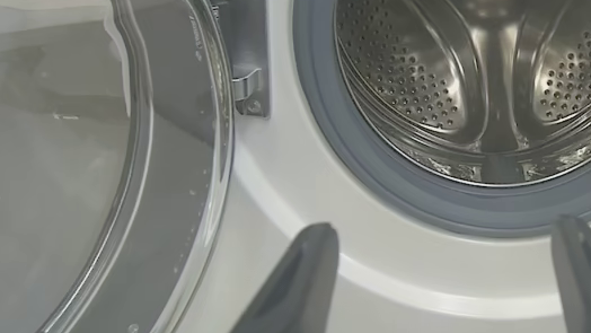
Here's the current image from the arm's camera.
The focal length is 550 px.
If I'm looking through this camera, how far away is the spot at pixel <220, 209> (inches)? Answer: 12.4 inches.
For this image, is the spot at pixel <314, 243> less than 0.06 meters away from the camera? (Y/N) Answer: N.
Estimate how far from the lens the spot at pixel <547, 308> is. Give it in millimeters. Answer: 481 millimeters.
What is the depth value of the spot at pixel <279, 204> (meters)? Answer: 0.508 meters.
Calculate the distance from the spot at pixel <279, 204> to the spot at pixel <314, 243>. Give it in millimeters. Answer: 411 millimeters.
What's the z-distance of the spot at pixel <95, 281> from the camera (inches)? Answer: 14.1 inches.
